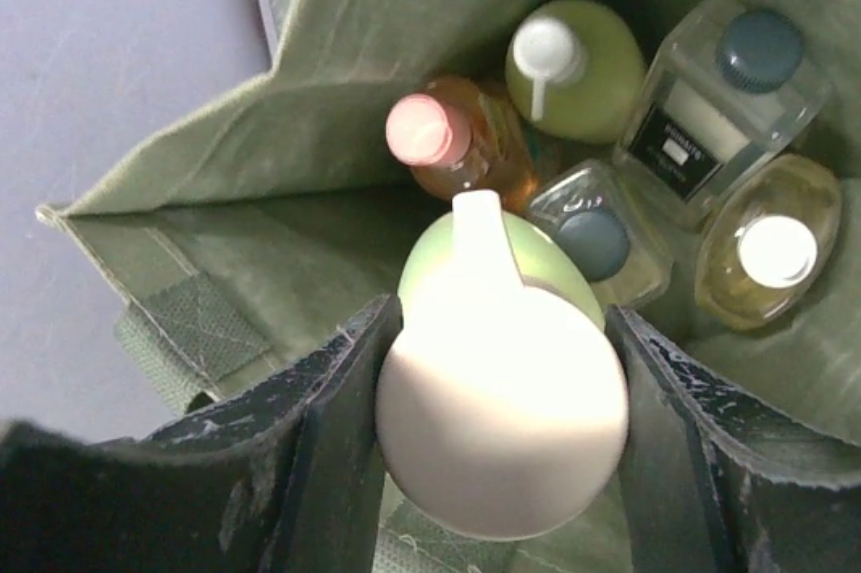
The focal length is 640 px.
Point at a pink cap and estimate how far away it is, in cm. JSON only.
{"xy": [457, 147], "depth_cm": 30.0}
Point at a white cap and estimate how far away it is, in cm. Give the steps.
Position in the image: (776, 250)
Endpoints: (739, 251), (818, 251)
Size in pixels = 818 - 739 = 79 px
True size: about 3.1 cm
Depth = focal length * true size / size in pixels = 640 * 3.1 / 79 = 25.1 cm
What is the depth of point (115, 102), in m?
0.40
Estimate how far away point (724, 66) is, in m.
0.28
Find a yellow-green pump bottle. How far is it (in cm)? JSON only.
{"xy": [579, 65], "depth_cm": 31.5}
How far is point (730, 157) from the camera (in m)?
0.32
